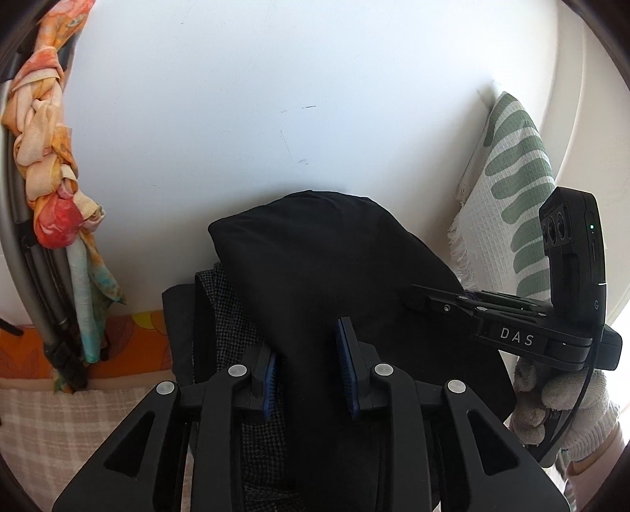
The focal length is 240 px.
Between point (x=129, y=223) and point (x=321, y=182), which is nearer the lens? Point (x=129, y=223)
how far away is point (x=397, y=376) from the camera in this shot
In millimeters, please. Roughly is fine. Approx. 76 mm
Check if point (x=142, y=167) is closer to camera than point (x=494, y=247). Yes
